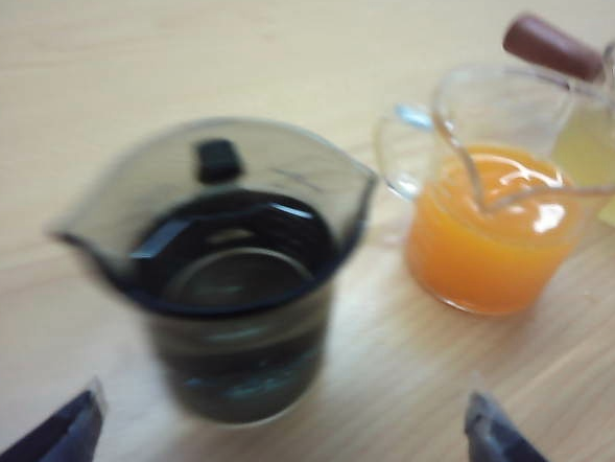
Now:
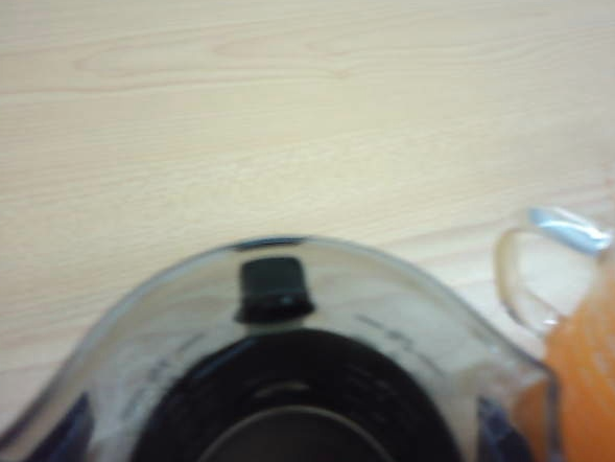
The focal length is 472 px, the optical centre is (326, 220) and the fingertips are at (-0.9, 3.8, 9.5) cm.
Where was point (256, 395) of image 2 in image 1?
[213, 240]
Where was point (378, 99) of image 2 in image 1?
[296, 54]
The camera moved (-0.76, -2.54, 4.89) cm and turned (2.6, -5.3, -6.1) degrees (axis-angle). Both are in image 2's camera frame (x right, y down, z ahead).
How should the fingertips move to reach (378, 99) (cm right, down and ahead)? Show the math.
In image 1: (296, 54)
Lens distortion: small
Corrected for the turn = (296, 54) rotated by (-2.6, 5.3, 6.1) degrees = (356, 78)
Parallax in x = 356 - 378 = -22 px
Pixels from centre = 356 - 326 = 30 px
Depth = (focal length * move right - pixels from centre * move ahead) / parallax = (472 * (-0.76) - 30 * 4.89) / (-22) = (-358.72 - 146.7) / (-22) = -505.42 / (-22) = 23.0 cm
Right of the camera = (x - centre x) * depth / focal length = (378 - 326) * 23.0 / 472 = 2.5 cm
Down from the camera = (y - centre y) * depth / focal length = (99 - 220) * 23.0 / 472 = -5.9 cm
Offset = (right, down, depth) - fingertips = (2.5, -5.9, 23.0) - (-0.9, 3.8, 9.5) = (3.4, -9.7, 13.5) cm
Would the fingertips close on that exact spot? no
